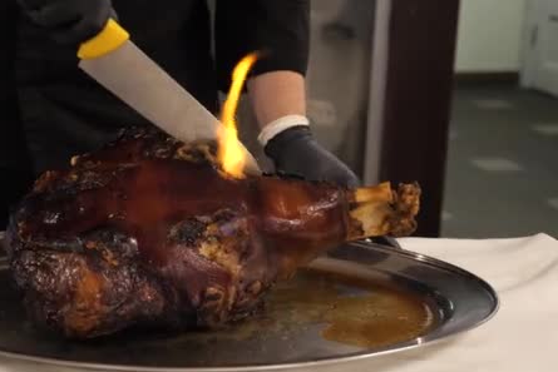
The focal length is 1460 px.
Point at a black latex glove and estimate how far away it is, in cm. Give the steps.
Position in the image: (307, 158)
Edges: (270, 140), (357, 183)
Apparent size = √((357 - 270)² + (183 - 140)²) = 97 px
True size ≈ 12.2 cm
Depth = focal length · true size / apparent size = 1460 · 12.2 / 97 = 183.6 cm
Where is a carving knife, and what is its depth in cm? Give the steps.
Position in the image: (149, 89)
Edges: (88, 40), (257, 174)
Apparent size = √((257 - 88)² + (174 - 40)²) = 216 px
True size ≈ 21.9 cm
Depth = focal length · true size / apparent size = 1460 · 21.9 / 216 = 148.0 cm
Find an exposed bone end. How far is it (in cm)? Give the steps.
Position in the image: (384, 211)
Edges: (349, 222), (419, 201)
Apparent size = √((419 - 349)² + (222 - 201)²) = 73 px
True size ≈ 7.3 cm
Depth = focal length · true size / apparent size = 1460 · 7.3 / 73 = 146.0 cm
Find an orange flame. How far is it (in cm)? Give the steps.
Position in the image: (228, 123)
Edges: (227, 173), (246, 55)
Apparent size = √((246 - 227)² + (173 - 55)²) = 120 px
True size ≈ 12.1 cm
Depth = focal length · true size / apparent size = 1460 · 12.1 / 120 = 147.2 cm
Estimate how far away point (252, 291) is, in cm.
139.1
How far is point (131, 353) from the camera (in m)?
1.338
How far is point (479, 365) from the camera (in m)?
1.348
